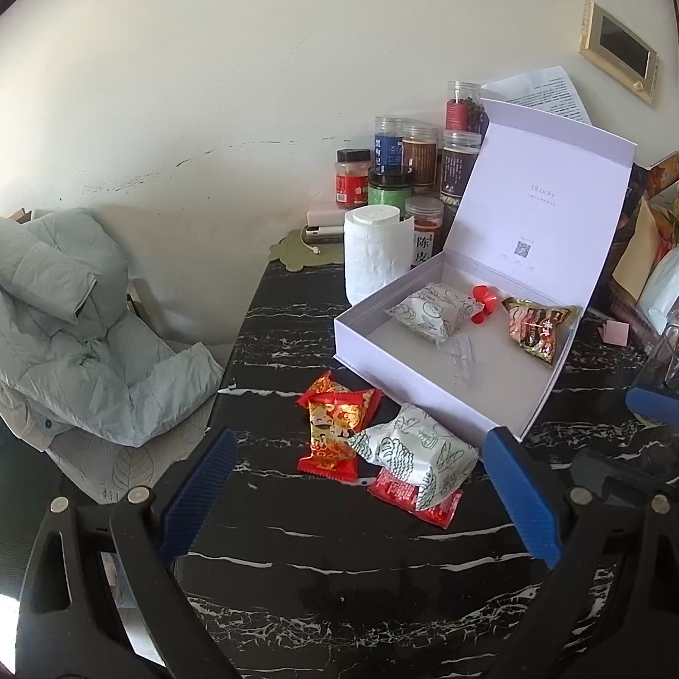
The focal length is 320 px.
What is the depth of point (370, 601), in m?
0.186
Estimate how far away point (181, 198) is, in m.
0.575
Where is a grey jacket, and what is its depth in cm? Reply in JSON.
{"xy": [111, 380], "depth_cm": 53.5}
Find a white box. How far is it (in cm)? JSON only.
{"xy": [547, 187], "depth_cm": 34.9}
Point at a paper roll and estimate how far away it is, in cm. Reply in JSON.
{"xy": [378, 241], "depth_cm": 36.8}
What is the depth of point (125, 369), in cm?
62.2
